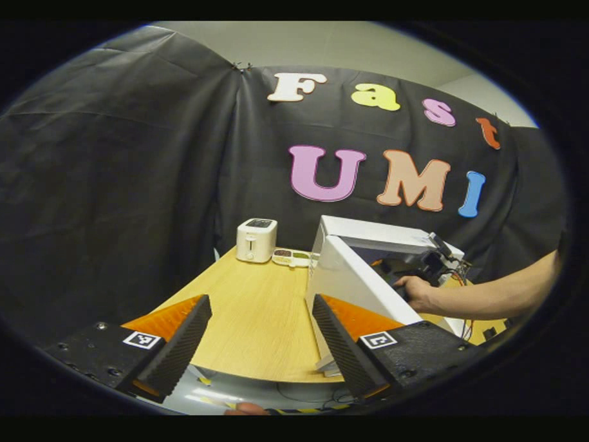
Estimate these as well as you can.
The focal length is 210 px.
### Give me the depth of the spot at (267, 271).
0.711 metres.

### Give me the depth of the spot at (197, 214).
0.794 metres.

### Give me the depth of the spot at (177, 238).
0.719 metres.

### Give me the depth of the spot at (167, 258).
0.683 metres.

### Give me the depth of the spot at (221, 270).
0.644 metres.

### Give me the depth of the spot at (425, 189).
0.792 metres.

